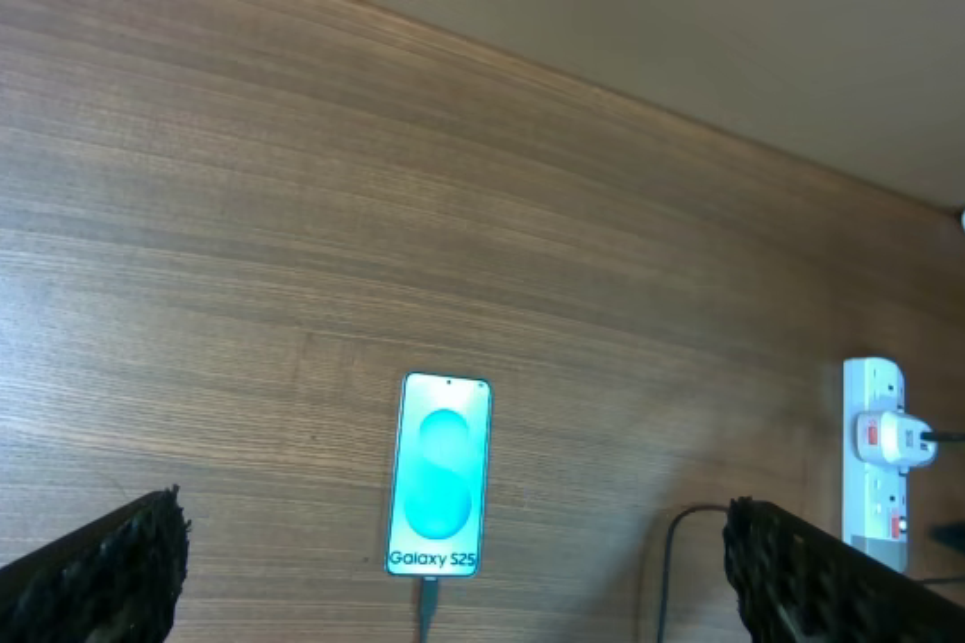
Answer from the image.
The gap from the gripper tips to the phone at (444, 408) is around 34.7cm.
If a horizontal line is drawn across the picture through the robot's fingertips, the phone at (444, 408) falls above it.
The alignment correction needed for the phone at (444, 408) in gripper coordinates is 1.8cm to the left and 18.0cm down.
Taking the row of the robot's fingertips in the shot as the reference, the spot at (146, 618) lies below it.
